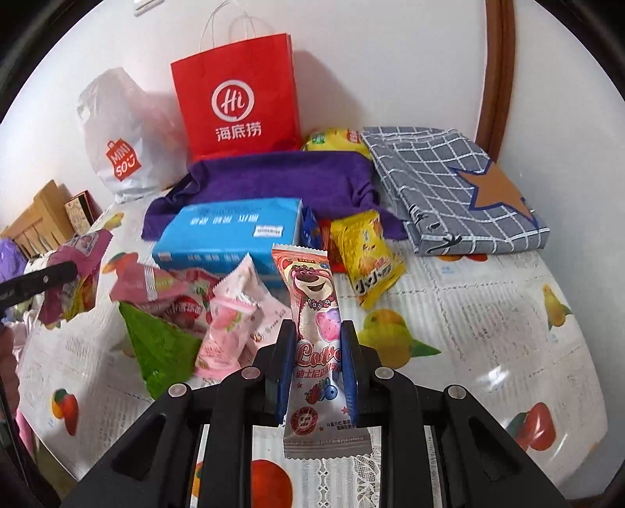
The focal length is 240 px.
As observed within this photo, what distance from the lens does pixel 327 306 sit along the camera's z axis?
0.389 feet

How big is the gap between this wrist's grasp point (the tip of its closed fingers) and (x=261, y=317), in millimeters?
73

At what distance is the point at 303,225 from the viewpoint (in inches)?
9.56

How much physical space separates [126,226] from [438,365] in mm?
529

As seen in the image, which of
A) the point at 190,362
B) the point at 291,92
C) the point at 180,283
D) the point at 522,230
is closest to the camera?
the point at 190,362

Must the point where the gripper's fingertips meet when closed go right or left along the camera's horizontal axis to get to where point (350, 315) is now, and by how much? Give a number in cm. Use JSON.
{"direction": "right", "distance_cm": 2.9}

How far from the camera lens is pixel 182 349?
168 mm

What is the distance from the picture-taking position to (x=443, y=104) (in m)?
0.421

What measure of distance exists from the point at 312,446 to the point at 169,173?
54.6 centimetres

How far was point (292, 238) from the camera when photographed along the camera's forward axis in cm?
21.0

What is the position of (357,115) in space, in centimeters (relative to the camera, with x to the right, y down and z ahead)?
(9.0, -34.3, 46.5)

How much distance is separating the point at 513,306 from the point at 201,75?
59.0 centimetres

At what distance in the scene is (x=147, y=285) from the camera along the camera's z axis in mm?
162

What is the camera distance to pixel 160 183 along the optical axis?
429mm

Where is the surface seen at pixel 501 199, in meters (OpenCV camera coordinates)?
(0.303, -0.110, 0.300)

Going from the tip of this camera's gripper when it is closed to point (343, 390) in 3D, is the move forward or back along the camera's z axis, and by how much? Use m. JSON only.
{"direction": "back", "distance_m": 0.034}

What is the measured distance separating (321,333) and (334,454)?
0.058m

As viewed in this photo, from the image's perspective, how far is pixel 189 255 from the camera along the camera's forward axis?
8.20 inches

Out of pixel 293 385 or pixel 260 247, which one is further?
pixel 260 247

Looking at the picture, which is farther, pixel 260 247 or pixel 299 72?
pixel 299 72

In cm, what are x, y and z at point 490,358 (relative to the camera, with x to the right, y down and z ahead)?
(15.9, 8.5, 16.7)

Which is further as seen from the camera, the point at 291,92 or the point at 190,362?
the point at 291,92

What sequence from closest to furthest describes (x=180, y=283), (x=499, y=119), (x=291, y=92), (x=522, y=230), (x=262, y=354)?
(x=262, y=354), (x=180, y=283), (x=522, y=230), (x=291, y=92), (x=499, y=119)

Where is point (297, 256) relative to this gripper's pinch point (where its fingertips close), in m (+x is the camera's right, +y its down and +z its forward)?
(-0.013, -0.042, 0.016)

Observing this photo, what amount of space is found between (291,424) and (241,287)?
0.124 meters

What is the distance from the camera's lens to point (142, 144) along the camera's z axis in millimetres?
342

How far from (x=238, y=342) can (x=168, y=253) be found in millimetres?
118
